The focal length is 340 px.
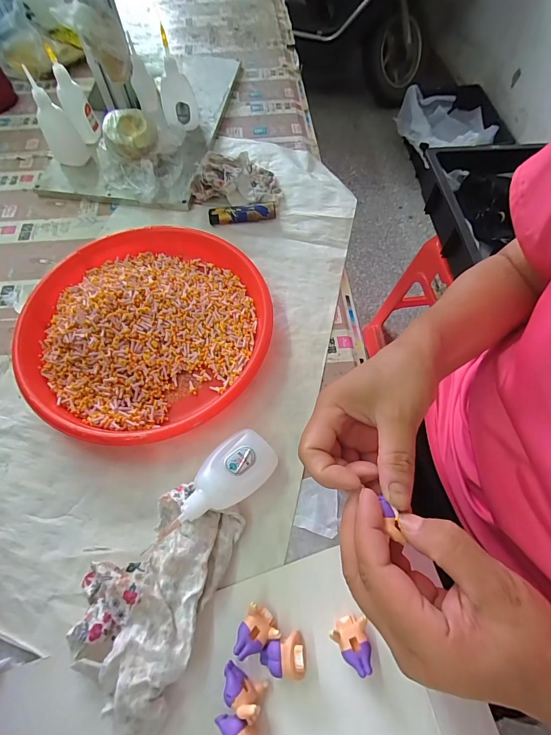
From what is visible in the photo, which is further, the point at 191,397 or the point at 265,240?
the point at 265,240

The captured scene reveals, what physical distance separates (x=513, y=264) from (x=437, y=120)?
160.8 centimetres

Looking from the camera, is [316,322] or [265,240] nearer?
[316,322]

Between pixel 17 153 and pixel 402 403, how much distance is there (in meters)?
0.61

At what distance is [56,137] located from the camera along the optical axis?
1.416ft

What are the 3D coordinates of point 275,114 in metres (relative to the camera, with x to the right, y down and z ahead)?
(0.000, -0.382, 0.521)

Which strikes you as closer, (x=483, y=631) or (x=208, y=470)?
(x=483, y=631)

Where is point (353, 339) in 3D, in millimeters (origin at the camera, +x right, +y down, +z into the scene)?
(81, -29, 356)

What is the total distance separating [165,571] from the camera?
24.3cm

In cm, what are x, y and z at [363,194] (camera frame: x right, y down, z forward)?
(37.0, -72.4, 143.9)

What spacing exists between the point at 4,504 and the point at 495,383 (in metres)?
0.43

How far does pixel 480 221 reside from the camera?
69.2 centimetres

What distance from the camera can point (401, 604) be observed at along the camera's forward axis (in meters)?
0.17

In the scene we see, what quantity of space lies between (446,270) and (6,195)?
73.1 centimetres

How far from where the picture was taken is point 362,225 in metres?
1.37

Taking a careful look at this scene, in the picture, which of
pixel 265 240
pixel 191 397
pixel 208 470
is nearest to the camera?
pixel 208 470

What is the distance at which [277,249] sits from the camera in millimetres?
404

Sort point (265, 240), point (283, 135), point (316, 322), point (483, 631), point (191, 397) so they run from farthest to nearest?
point (283, 135) > point (265, 240) > point (316, 322) > point (191, 397) > point (483, 631)

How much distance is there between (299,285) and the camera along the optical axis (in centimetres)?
38.4

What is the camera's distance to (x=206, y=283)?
0.37 m

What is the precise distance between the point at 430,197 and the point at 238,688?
0.82 meters

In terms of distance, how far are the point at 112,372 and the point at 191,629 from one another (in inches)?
8.13

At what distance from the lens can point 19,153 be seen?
0.48m
